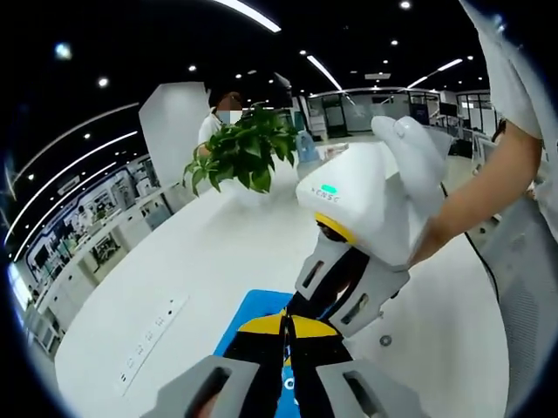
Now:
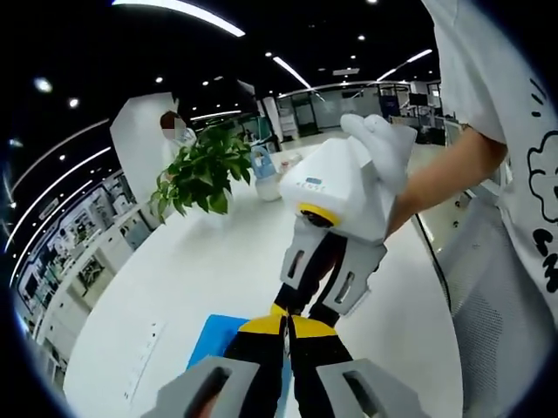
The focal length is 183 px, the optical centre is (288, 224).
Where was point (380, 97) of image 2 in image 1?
[410, 104]
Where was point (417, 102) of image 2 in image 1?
[446, 112]
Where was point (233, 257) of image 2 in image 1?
[273, 235]
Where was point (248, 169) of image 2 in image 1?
[292, 151]
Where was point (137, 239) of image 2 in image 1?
[156, 221]
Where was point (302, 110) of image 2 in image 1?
[333, 111]
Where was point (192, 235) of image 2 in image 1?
[224, 214]
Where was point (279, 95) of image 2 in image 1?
[310, 95]
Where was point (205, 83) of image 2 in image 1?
[238, 75]
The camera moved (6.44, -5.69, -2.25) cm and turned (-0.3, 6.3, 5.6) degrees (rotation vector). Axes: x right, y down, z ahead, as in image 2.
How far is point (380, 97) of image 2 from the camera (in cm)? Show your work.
Match in image 1: (410, 104)
Lens distortion: too large to triangulate
Estimated depth ≈ 396.2 cm
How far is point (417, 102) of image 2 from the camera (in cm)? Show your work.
Match in image 1: (446, 112)
Lens distortion: too large to triangulate
Estimated depth ≈ 252.3 cm
